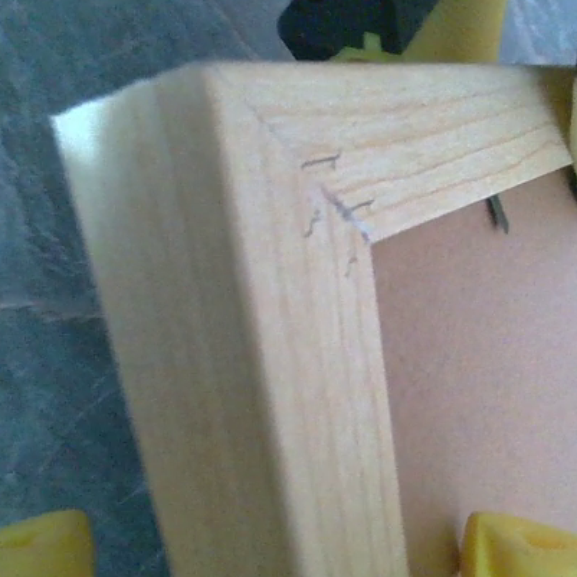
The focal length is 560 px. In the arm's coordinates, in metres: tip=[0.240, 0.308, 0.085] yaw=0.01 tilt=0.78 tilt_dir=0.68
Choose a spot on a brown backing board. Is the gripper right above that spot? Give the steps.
Brown backing board: at (548, 347)
Where the gripper would land: (114, 459)
Error right in the picture ≈ 0.063 m
Error up in the picture ≈ 0.031 m
Picture right, in the arm's axes = (cos(yaw), sin(yaw)) = (cos(0.01), sin(0.01)) = (1.000, 0.010)
Picture up, in the arm's axes = (-sin(yaw), cos(yaw)) = (-0.010, 1.000)
Move = error right · picture right + error up · picture up = 0.063 · (1.000, 0.010) + 0.031 · (-0.010, 1.000) = (0.063, 0.032) m
Goal = tip + move = (0.240, 0.308) + (0.063, 0.032) = (0.303, 0.340) m
Length of the move = √(0.063² + 0.032²) = 0.071 m
Lined up (within 0.02 m)? 0.071 ≥ 0.02, so no
